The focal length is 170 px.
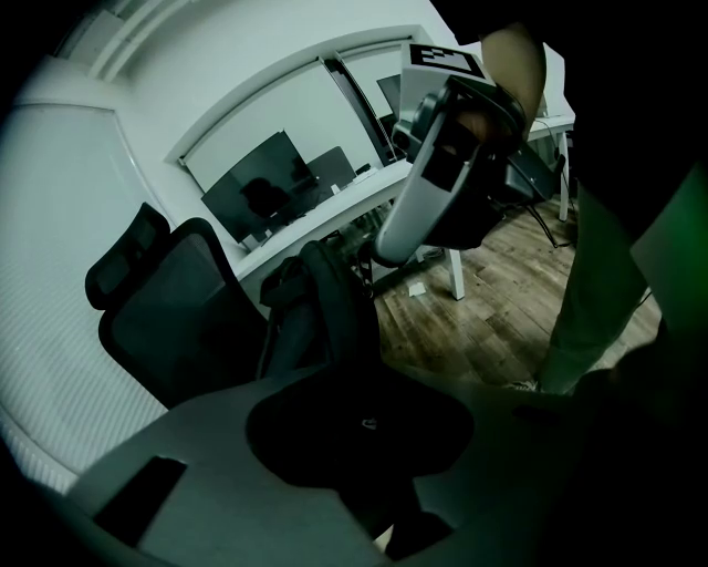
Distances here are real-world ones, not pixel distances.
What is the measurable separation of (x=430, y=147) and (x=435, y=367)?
0.931m

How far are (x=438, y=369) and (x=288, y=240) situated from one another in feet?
2.962

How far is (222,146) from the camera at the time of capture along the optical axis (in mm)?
862

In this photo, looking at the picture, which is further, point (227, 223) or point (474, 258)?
point (474, 258)

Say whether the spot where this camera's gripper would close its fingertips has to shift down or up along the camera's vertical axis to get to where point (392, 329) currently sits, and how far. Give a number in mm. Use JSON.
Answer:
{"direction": "down", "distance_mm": 269}

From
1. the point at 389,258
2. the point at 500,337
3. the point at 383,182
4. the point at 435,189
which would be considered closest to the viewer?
the point at 435,189

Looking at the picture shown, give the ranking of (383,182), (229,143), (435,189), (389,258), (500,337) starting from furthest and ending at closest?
(229,143), (500,337), (383,182), (389,258), (435,189)

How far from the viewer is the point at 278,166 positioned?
0.771 m

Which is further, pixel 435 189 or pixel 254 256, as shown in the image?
pixel 254 256

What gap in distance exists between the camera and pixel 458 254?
2.576 ft

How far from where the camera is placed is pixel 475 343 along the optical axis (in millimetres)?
714

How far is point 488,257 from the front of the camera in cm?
100.3

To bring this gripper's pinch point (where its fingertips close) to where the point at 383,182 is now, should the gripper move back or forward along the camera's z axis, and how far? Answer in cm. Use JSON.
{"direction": "forward", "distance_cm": 41.1}

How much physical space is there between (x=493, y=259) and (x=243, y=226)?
166.9 cm

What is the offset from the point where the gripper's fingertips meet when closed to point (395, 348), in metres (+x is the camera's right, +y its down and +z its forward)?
(0.242, 0.357, 0.848)

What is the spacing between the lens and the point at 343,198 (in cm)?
66.2

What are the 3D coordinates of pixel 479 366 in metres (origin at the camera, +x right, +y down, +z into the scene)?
(0.592, 0.404, 0.632)

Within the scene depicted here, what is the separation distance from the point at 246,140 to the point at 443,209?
153.2cm

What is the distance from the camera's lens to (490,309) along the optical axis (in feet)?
2.548

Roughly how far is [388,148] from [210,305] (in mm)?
1515

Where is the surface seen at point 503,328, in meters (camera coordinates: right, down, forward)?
(0.761, 0.243, 0.668)

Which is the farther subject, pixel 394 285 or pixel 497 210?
pixel 394 285

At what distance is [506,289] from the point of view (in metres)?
0.786

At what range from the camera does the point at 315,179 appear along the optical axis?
2.809ft

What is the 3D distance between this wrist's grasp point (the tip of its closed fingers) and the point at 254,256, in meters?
0.839

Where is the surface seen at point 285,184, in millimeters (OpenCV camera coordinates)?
(-385, -544, 834)

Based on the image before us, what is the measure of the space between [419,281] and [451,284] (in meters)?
0.319
